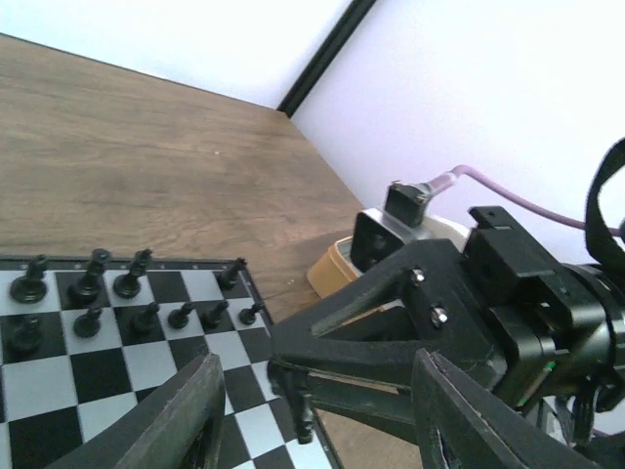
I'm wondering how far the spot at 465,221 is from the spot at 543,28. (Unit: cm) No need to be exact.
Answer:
about 34 cm
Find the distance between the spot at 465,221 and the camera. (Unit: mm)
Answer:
about 707 mm
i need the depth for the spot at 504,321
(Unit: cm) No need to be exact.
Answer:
about 13 cm
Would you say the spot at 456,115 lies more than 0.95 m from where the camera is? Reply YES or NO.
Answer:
NO
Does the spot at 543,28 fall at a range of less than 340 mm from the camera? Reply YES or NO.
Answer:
NO
